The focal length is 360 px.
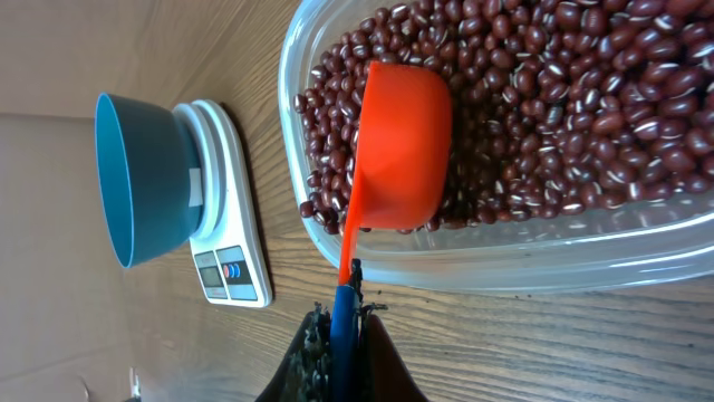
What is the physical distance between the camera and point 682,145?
0.094 metres

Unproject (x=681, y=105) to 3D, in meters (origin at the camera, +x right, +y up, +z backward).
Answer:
(0.084, 0.024, -0.093)

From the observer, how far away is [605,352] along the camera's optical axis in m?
0.143

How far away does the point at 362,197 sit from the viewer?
0.111 m

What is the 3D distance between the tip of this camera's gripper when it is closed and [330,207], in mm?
58

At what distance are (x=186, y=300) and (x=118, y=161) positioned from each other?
24.9cm

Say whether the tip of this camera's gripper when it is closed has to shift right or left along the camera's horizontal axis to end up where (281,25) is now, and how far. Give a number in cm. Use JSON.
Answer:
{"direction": "left", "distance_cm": 5.8}

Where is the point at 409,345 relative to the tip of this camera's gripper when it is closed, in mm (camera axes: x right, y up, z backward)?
(34, -54, -126)

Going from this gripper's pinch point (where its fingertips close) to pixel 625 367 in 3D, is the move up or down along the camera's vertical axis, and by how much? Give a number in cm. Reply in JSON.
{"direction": "down", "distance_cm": 3.0}

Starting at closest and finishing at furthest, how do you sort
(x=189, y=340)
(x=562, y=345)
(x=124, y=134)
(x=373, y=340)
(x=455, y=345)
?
(x=373, y=340)
(x=562, y=345)
(x=455, y=345)
(x=124, y=134)
(x=189, y=340)

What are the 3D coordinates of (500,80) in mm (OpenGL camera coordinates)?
(51, 41, -126)

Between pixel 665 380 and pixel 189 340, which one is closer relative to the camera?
pixel 665 380

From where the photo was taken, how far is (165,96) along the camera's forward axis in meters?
0.535

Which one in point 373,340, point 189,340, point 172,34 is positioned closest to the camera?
point 373,340

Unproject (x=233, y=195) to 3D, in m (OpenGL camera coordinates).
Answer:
(-0.112, 0.003, -0.336)

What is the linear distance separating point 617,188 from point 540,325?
0.267 feet

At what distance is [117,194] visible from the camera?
0.412 metres

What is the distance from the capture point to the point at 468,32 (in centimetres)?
12.8

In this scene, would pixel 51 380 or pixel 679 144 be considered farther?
pixel 51 380

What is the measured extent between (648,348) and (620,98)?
9.3cm

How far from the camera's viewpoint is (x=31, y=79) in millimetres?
705

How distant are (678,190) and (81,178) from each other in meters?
1.185

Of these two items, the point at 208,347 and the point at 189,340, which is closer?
the point at 208,347

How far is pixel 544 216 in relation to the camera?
0.402 ft

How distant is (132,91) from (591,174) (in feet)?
2.563

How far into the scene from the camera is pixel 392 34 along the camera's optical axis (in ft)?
0.452

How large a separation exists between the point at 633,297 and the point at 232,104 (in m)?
0.352
